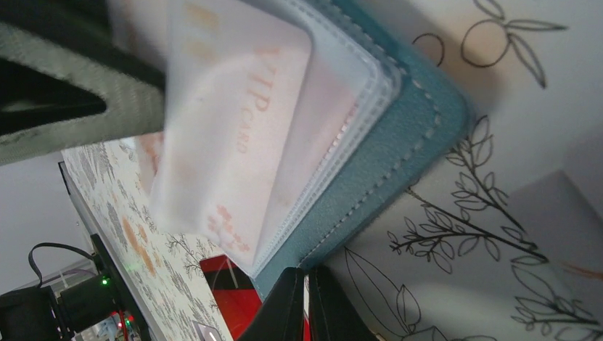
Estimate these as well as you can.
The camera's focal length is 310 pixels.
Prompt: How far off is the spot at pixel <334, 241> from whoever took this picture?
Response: 8.0 centimeters

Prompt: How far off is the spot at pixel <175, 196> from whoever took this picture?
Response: 10.9 centimeters

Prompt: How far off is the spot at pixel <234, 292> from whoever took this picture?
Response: 15.0 centimeters

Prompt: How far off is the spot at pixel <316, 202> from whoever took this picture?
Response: 7.8 centimeters

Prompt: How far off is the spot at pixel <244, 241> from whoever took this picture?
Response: 10.3 centimeters

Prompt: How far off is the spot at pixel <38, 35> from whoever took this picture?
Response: 6.9 centimeters

